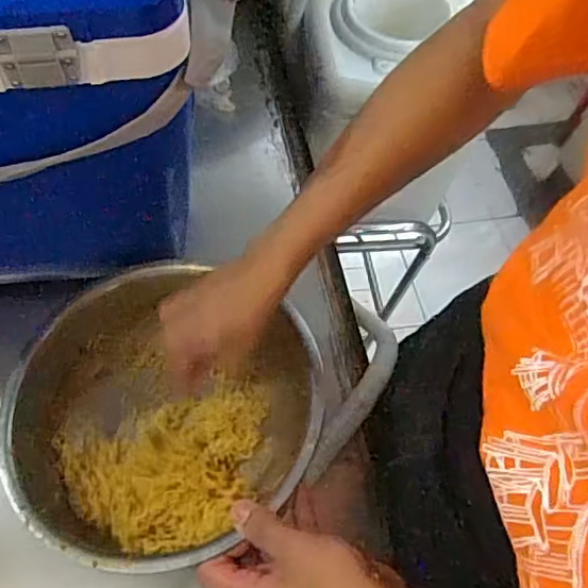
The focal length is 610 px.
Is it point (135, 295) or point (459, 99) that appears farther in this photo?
point (135, 295)

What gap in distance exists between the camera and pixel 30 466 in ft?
1.780

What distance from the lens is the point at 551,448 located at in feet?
1.134

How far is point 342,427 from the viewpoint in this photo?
0.618m

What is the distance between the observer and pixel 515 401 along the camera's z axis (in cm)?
37.4

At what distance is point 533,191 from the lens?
5.732ft

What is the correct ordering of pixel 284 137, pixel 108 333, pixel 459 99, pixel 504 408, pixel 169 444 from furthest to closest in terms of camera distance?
pixel 284 137, pixel 108 333, pixel 169 444, pixel 459 99, pixel 504 408

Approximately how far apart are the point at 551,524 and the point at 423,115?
0.885 feet

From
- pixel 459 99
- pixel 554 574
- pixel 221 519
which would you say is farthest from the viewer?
pixel 221 519

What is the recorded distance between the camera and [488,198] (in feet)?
5.739

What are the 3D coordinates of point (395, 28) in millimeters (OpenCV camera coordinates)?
(129, -352, 820)

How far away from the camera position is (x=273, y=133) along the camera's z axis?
82.2 cm

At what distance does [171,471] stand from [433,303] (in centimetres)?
136.6

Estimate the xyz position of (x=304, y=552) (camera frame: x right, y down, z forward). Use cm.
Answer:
(0.4, 16.5, 41.6)

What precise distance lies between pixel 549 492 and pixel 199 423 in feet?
1.112

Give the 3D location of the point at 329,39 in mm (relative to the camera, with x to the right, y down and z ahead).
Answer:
(45, -344, 824)

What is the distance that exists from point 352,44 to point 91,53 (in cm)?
51.0

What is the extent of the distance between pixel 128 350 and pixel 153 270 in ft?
0.316

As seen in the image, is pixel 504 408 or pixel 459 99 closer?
pixel 504 408

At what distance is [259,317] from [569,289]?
0.224 meters

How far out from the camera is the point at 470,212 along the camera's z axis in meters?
1.772

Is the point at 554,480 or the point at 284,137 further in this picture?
the point at 284,137

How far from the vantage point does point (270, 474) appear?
57.2 centimetres
